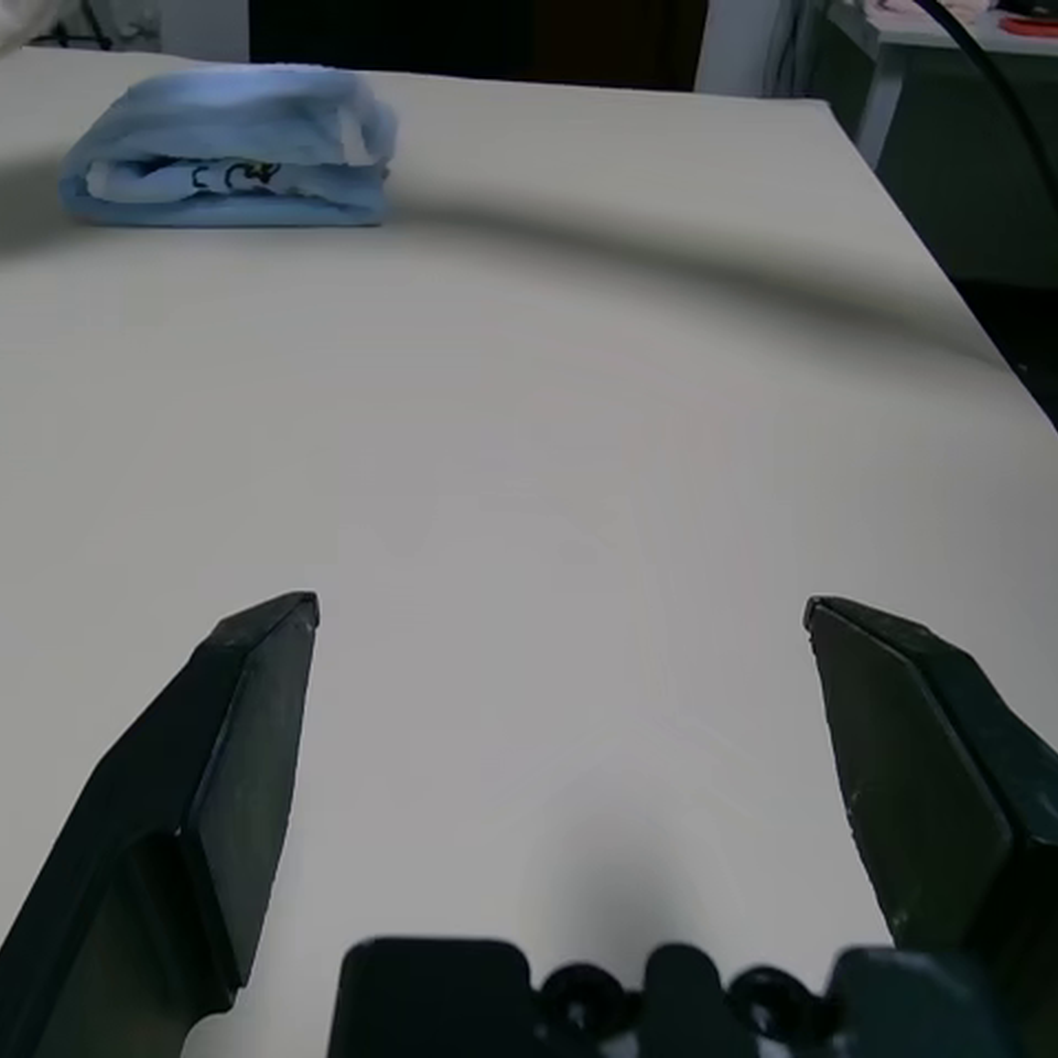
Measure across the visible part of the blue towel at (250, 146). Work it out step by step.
Real span: about 15.0 cm
Edges: (73, 146), (393, 146)
Span in the image = 393 - 73 = 320 px
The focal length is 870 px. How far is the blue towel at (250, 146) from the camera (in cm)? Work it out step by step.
Depth = focal length * real span / span in the image = 870 * 15.0 / 320 = 40.8 cm
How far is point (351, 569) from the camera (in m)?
0.24
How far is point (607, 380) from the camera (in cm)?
33.4
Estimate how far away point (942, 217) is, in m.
1.91
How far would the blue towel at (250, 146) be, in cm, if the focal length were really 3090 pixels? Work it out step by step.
Depth = focal length * real span / span in the image = 3090 * 15.0 / 320 = 144.8 cm
